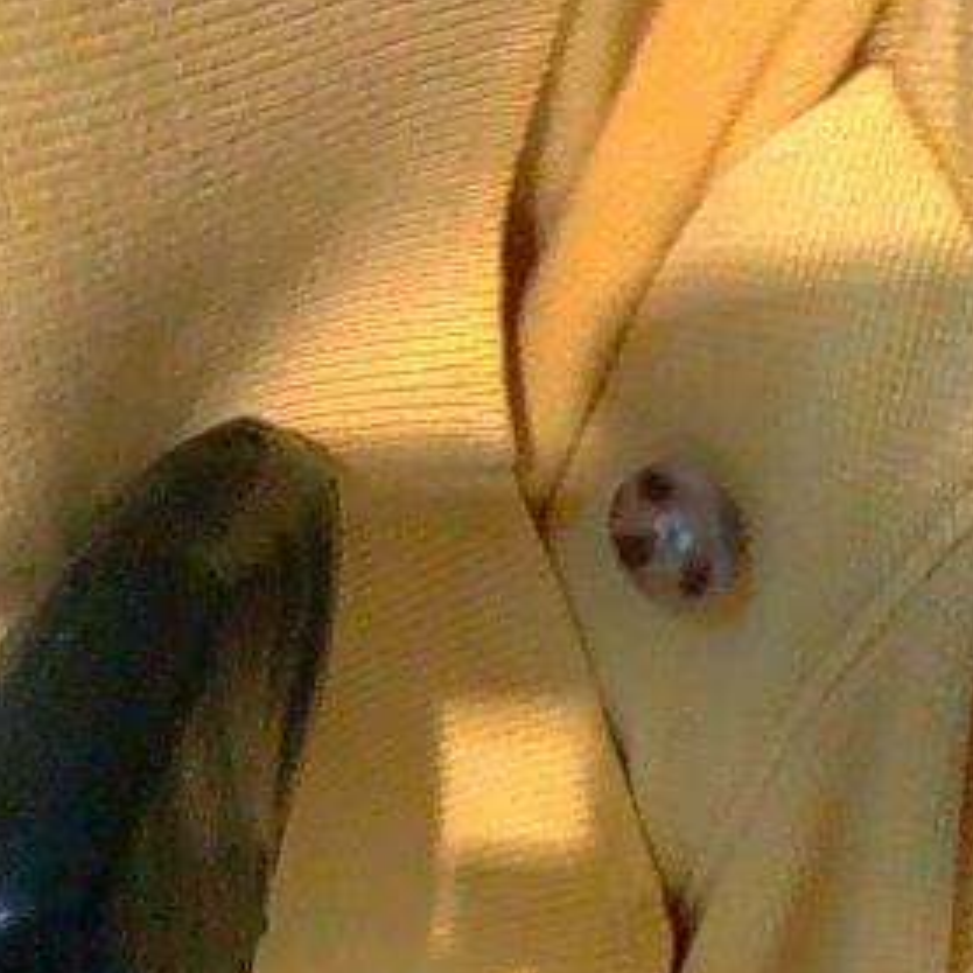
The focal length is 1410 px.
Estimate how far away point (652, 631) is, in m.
0.109
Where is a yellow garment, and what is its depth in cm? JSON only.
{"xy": [131, 8], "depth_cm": 7.2}
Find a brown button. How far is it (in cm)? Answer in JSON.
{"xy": [677, 526], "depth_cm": 10.6}
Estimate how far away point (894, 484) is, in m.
0.091
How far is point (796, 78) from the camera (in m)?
0.101
